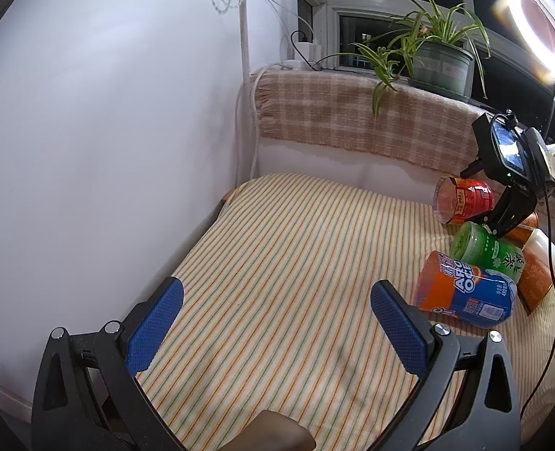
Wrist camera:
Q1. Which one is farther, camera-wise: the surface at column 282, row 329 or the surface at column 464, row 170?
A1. The surface at column 464, row 170.

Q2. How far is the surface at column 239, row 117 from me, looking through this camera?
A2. About 39.1 cm.

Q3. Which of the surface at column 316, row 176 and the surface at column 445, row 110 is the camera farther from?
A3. The surface at column 316, row 176.

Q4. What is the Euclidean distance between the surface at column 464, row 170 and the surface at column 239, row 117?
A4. About 41.7 cm.

